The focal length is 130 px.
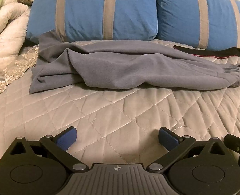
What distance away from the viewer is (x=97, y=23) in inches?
17.43

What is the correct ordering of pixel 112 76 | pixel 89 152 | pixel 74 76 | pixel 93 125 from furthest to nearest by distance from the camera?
1. pixel 74 76
2. pixel 112 76
3. pixel 93 125
4. pixel 89 152

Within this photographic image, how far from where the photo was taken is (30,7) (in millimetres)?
392

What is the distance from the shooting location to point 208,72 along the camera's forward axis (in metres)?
0.236

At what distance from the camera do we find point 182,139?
0.311 ft

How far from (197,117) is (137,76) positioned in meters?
0.116

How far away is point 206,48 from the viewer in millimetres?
435

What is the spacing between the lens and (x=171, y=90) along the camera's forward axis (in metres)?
0.219

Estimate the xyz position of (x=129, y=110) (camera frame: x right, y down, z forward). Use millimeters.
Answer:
(14, 19, 184)

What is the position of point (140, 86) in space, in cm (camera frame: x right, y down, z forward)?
(3.6, -2.0, 22.8)

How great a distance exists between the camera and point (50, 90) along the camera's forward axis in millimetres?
232

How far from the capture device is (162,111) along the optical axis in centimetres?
18.0

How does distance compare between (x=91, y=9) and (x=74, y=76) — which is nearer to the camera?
(x=74, y=76)

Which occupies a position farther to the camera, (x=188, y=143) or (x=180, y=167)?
(x=188, y=143)

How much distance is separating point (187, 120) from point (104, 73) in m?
0.145

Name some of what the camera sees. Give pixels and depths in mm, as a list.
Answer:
- bed (118, 113): 181 mm

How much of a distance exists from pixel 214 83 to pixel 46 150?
283 mm

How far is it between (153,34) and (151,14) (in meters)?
0.087
